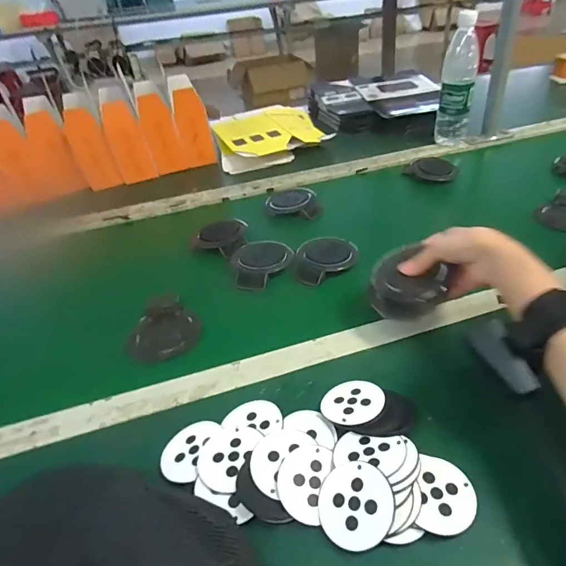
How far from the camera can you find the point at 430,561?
0.27 m

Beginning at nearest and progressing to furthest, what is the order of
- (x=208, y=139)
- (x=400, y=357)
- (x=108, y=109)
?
(x=400, y=357)
(x=108, y=109)
(x=208, y=139)

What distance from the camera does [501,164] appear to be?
829mm

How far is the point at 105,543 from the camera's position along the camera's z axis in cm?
26.1

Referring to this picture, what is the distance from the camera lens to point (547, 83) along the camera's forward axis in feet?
3.53

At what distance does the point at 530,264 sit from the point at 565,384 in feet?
0.34

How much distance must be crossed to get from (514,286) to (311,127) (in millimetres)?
711

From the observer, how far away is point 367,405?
1.200 ft

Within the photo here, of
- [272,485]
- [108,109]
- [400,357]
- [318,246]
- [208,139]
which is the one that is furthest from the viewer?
[208,139]

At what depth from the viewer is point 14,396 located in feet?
1.95

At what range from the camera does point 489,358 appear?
1.044 ft

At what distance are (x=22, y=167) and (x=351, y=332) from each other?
2.257ft

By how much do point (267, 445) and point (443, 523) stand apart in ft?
0.52

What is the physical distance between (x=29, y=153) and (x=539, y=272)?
32.90 inches

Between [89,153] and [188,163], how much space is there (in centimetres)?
17.6

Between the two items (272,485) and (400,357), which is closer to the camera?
(272,485)

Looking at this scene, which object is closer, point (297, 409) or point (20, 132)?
point (297, 409)

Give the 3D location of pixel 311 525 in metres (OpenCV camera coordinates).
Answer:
(0.023, 0.193, 0.301)

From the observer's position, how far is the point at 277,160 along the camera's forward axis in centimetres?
84.6

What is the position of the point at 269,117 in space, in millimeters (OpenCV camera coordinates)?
(-24, -374, 958)

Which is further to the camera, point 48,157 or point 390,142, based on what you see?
point 390,142

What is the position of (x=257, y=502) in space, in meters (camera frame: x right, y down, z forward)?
(-0.020, 0.179, 0.314)

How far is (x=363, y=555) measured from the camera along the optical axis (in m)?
0.28
